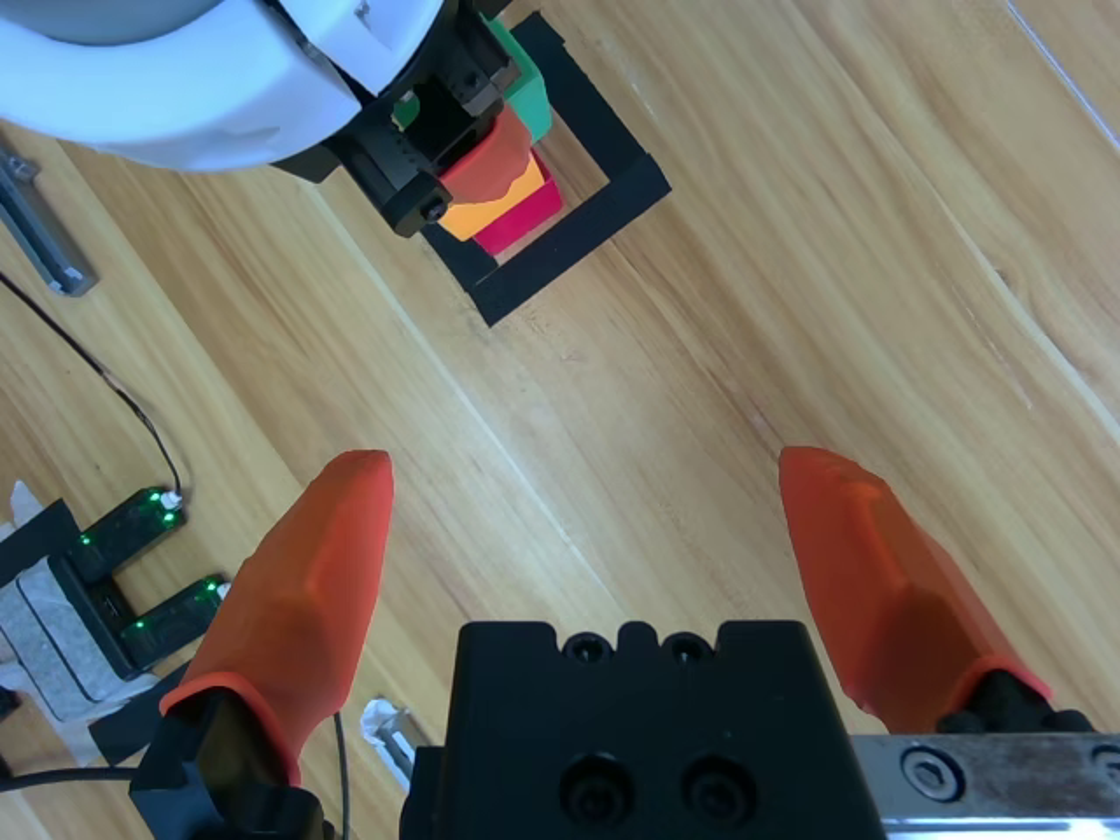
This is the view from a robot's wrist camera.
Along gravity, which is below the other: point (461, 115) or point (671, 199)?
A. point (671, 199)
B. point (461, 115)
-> A
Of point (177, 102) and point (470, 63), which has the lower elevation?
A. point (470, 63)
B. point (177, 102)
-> A
